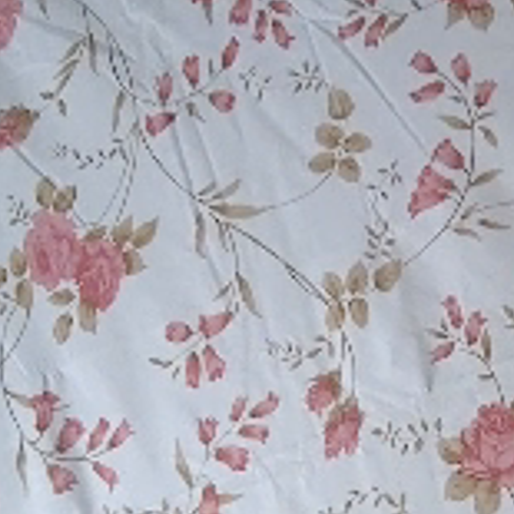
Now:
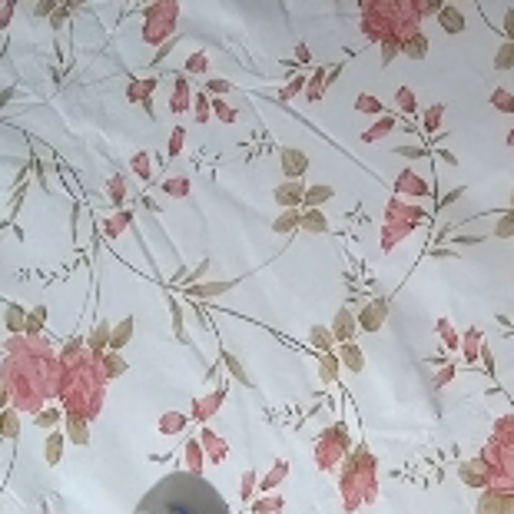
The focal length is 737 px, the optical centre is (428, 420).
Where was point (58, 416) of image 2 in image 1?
[71, 298]
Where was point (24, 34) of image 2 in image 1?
out of view
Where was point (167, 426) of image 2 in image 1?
[172, 334]
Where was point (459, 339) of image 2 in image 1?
[463, 320]
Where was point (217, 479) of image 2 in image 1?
[210, 396]
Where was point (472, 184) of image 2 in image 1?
[508, 170]
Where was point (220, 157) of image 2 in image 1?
[269, 81]
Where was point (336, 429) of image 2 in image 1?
[330, 377]
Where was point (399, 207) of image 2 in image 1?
[432, 175]
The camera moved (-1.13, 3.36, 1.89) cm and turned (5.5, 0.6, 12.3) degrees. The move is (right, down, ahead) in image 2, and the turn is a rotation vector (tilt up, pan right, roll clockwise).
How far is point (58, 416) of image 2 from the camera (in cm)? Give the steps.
In image 1: (71, 298)
Lens distortion: small, but non-square pixels can throw off triangulation
Estimated depth ≈ 58.1 cm
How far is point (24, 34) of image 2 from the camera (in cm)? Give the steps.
In image 1: out of view, so can't triangulate
Estimated depth ≈ 64.0 cm
